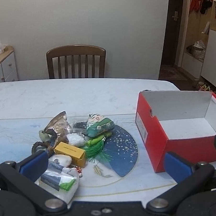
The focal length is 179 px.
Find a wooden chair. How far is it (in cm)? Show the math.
Pixel: (76, 62)
Edge pixels: (46, 62), (105, 61)
Apparent size = √((105 - 46)² + (62 - 61)²) = 59 px
Actual size ≈ 43.9 cm
Distance from the camera = focal length · actual size / apparent size = 179 · 43.9 / 59 = 133.2 cm
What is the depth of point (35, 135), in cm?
48.4
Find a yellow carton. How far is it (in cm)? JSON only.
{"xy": [70, 153], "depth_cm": 39.6}
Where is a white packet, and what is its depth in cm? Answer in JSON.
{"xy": [61, 183], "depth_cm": 30.3}
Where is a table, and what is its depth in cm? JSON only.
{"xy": [15, 100], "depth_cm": 63.7}
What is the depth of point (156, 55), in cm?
150.1
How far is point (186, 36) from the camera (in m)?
2.794
